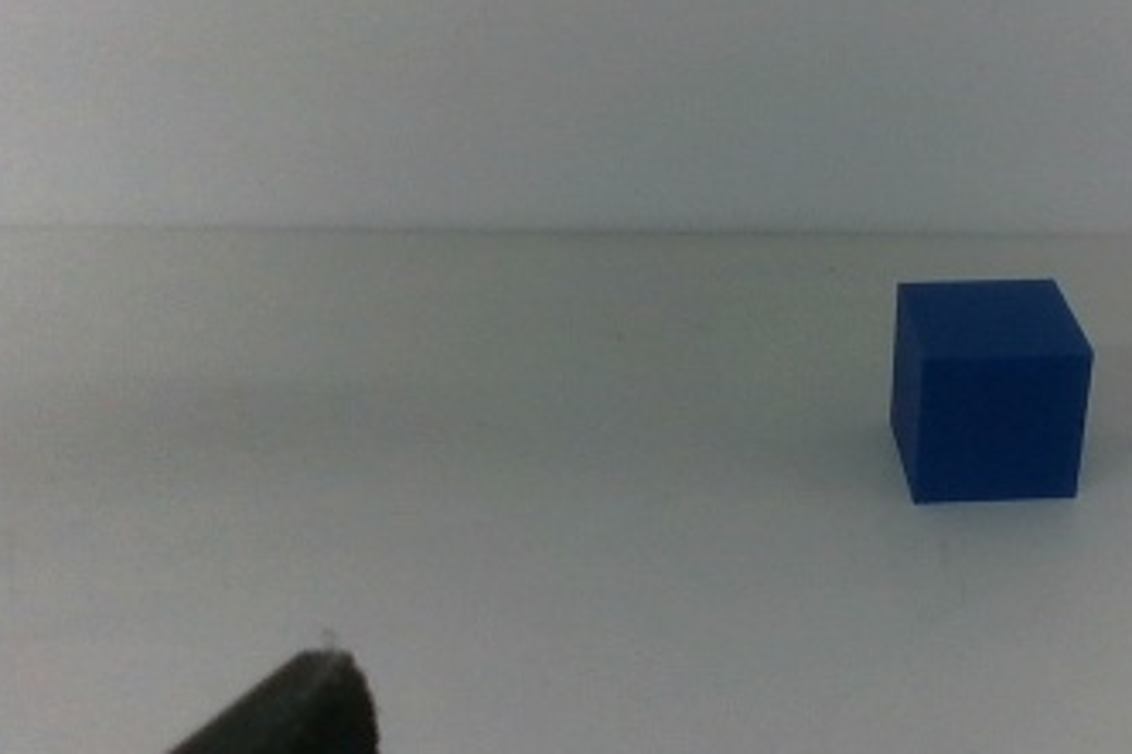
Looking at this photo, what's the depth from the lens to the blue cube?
452 millimeters
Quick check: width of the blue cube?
58 millimeters
